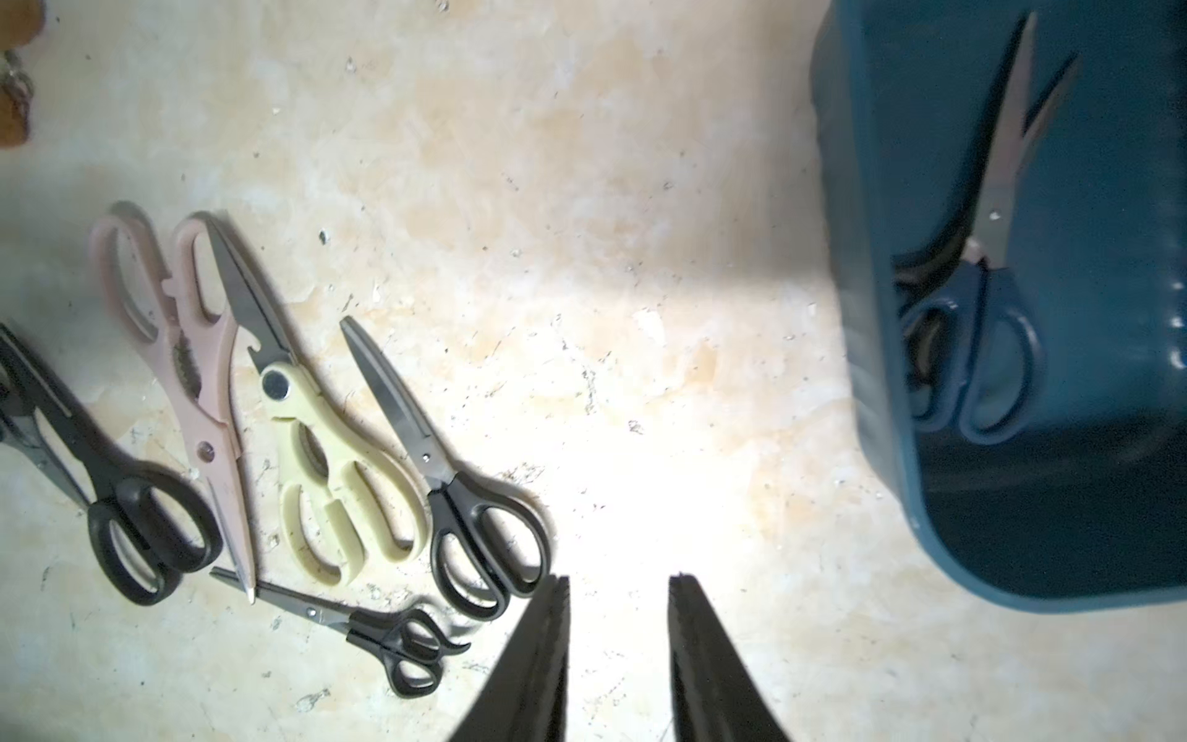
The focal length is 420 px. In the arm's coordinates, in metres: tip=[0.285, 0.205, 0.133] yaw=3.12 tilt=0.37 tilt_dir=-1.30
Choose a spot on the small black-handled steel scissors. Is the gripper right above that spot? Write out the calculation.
Small black-handled steel scissors: pixel (125, 508)
Spot straight below the gripper: (637, 439)
Gap right in the image ≈ -0.295 m
Gap up in the image ≈ -0.045 m
Image right, in the arm's axes = (cos(yaw), sin(yaw)) = (cos(3.12), sin(3.12)) = (-1.000, 0.022)
Image up, in the arm's axes = (-sin(yaw), cos(yaw)) = (-0.022, -1.000)
Move = gap right × image right + gap up × image up = -0.295 × (-1.000, 0.022) + (-0.045) × (-0.022, -1.000) = (0.296, 0.039) m
Target = tip + move = (0.285, 0.205) + (0.296, 0.039) = (0.581, 0.244) m
Distance to move = √(0.296² + 0.039²) = 0.299 m
Lined up (within 0.02 m)? 0.299 ≥ 0.02, so no
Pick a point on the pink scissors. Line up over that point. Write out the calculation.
Pink scissors: pixel (183, 344)
Spot straight below the gripper: (637, 439)
Gap right in the image ≈ -0.259 m
Gap up in the image ≈ 0.043 m
Image right, in the arm's axes = (cos(yaw), sin(yaw)) = (cos(3.12), sin(3.12)) = (-1.000, 0.022)
Image up, in the arm's axes = (-sin(yaw), cos(yaw)) = (-0.022, -1.000)
Move = gap right × image right + gap up × image up = -0.259 × (-1.000, 0.022) + 0.043 × (-0.022, -1.000) = (0.258, -0.049) m
Target = tip + move = (0.285, 0.205) + (0.258, -0.049) = (0.543, 0.156) m
Distance to move = √(0.258² + (-0.049)²) = 0.263 m
Lined up to begin with (within 0.02 m)? 0.263 ≥ 0.02, so no
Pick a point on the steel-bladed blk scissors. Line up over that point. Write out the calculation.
Steel-bladed blk scissors: pixel (463, 503)
Spot straight below the gripper: (637, 439)
Gap right in the image ≈ -0.092 m
Gap up in the image ≈ -0.034 m
Image right, in the arm's axes = (cos(yaw), sin(yaw)) = (cos(3.12), sin(3.12)) = (-1.000, 0.022)
Image up, in the arm's axes = (-sin(yaw), cos(yaw)) = (-0.022, -1.000)
Move = gap right × image right + gap up × image up = -0.092 × (-1.000, 0.022) + (-0.034) × (-0.022, -1.000) = (0.093, 0.032) m
Target = tip + move = (0.285, 0.205) + (0.093, 0.032) = (0.378, 0.237) m
Distance to move = √(0.093² + 0.032²) = 0.098 m
Lined up to begin with (within 0.02 m)? 0.098 ≥ 0.02, so no
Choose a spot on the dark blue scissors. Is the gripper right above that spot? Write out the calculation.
Dark blue scissors: pixel (978, 300)
Spot straight below the gripper: (637, 439)
Gap right in the image ≈ 0.144 m
Gap up in the image ≈ 0.066 m
Image right, in the arm's axes = (cos(yaw), sin(yaw)) = (cos(3.12), sin(3.12)) = (-1.000, 0.022)
Image up, in the arm's axes = (-sin(yaw), cos(yaw)) = (-0.022, -1.000)
Move = gap right × image right + gap up × image up = 0.144 × (-1.000, 0.022) + 0.066 × (-0.022, -1.000) = (-0.145, -0.063) m
Target = tip + move = (0.285, 0.205) + (-0.145, -0.063) = (0.140, 0.142) m
Distance to move = √((-0.145)² + (-0.063)²) = 0.158 m
Lined up (within 0.02 m)? 0.158 ≥ 0.02, so no
